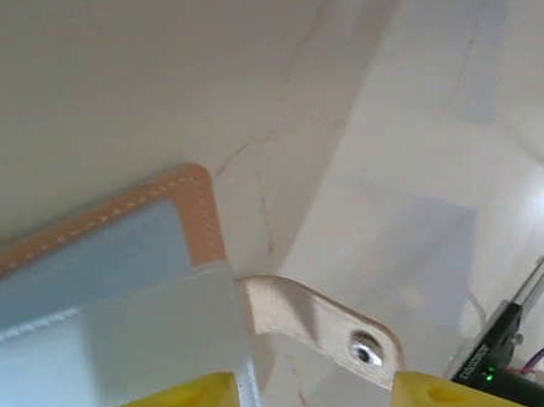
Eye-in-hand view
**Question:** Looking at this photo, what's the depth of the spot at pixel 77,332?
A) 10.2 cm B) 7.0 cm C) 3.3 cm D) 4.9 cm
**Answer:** A) 10.2 cm

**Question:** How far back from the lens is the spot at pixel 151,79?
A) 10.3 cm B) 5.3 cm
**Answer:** A) 10.3 cm

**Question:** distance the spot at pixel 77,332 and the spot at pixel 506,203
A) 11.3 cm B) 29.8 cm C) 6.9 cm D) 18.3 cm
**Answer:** B) 29.8 cm

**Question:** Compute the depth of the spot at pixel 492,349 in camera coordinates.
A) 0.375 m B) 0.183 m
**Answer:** A) 0.375 m

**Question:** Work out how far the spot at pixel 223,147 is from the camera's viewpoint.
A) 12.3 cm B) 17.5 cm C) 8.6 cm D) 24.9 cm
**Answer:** A) 12.3 cm

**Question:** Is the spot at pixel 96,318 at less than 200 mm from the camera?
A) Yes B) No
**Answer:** A) Yes

